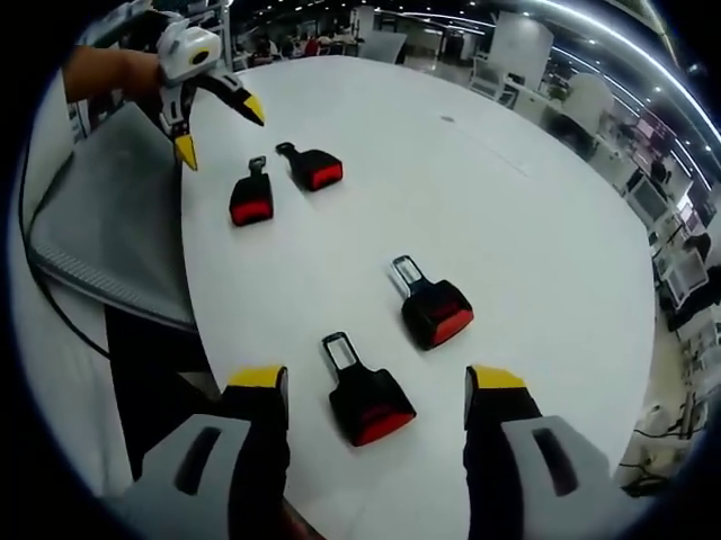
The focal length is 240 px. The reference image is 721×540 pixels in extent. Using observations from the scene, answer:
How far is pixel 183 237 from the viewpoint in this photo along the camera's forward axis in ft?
0.78

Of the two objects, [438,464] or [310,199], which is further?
[310,199]

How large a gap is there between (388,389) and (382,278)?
11.1 centimetres

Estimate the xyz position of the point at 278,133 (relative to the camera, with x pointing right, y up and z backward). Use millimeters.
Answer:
(-177, 278, -399)

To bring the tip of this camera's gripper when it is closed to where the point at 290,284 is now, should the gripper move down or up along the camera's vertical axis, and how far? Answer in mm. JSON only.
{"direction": "up", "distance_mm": 50}

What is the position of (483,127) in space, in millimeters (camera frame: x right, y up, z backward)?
(336, 414, -536)

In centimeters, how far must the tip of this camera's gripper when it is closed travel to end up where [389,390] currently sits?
3.9

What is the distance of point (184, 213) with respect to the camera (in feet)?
0.86

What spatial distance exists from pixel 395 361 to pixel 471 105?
2.871 feet

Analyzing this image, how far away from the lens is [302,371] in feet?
0.57

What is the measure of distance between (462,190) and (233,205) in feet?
1.08

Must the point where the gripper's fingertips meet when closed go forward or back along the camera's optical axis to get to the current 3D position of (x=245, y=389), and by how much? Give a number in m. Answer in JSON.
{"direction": "back", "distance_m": 0.047}

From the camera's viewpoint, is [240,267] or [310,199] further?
[310,199]

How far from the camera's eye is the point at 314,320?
0.20 meters

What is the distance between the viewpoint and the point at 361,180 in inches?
12.90

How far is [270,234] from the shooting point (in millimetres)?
253

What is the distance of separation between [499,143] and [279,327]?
25.39 inches

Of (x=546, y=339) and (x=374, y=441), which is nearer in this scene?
(x=374, y=441)

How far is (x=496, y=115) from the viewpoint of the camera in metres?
0.63

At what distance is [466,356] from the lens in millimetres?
194

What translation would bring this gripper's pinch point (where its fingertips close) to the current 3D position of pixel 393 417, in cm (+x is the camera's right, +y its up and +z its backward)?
(1.5, -4.0, -1.8)

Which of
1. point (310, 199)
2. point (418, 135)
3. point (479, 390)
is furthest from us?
point (418, 135)

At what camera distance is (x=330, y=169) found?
29.4cm

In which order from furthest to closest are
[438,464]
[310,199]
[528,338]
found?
[310,199] > [528,338] > [438,464]

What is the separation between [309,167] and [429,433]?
0.32 metres

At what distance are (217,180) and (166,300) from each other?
217mm

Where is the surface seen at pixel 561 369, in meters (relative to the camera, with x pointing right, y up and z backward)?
(0.222, -0.112, -0.187)
